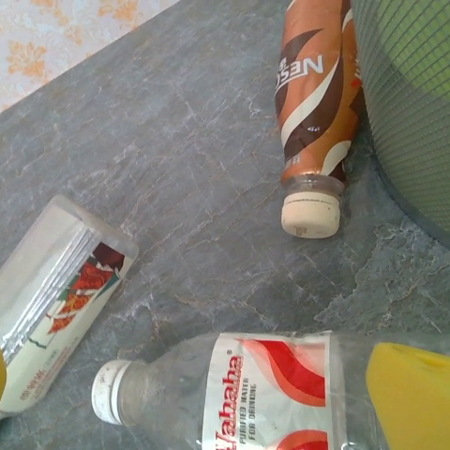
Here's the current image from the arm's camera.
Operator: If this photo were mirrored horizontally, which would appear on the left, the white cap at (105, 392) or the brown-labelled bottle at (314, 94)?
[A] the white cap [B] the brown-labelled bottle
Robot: B
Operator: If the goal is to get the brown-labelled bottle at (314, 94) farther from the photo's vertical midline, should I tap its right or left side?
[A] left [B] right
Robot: A
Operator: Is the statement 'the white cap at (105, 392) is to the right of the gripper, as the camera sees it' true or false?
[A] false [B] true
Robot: A
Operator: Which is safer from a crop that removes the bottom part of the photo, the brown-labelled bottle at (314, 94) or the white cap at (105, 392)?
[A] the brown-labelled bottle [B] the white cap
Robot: A
